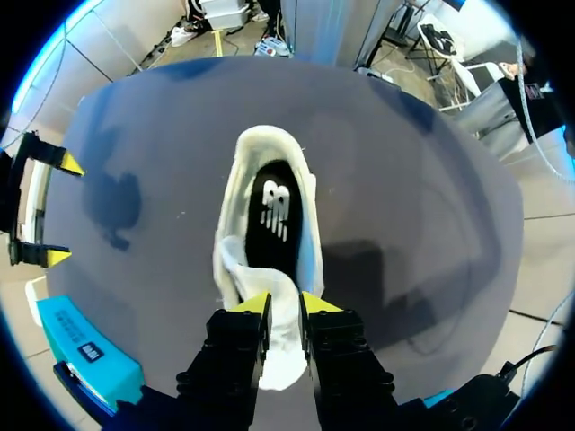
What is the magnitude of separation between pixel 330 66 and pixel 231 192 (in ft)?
0.971

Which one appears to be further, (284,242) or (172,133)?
(172,133)

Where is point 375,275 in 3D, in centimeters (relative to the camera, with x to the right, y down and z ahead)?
(12.0, 7.4, 22.7)

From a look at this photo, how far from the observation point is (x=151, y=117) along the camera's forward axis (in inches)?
9.76

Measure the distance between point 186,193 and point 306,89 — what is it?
241 millimetres

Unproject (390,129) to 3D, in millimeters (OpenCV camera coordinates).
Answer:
(164, -142, 242)

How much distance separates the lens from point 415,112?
0.804ft

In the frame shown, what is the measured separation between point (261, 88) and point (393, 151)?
0.226 metres

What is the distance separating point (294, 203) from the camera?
7.57 inches

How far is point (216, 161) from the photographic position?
0.786 feet

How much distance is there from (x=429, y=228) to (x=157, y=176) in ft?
1.391

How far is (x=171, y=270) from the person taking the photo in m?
0.228

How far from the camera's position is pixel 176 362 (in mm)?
214

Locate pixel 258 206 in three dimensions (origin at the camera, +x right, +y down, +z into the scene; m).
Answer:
(-0.029, -0.014, 0.196)

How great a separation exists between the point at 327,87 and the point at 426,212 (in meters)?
0.251

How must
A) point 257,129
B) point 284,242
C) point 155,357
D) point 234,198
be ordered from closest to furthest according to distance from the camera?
point 257,129, point 234,198, point 284,242, point 155,357

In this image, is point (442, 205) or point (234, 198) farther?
point (442, 205)

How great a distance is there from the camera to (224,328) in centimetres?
7.8

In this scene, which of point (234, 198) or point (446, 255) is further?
point (446, 255)

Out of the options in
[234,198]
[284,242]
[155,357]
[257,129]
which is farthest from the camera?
[155,357]

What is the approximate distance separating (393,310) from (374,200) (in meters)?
0.162

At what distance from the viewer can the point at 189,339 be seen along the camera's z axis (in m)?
0.219

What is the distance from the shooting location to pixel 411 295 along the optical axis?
0.734 ft
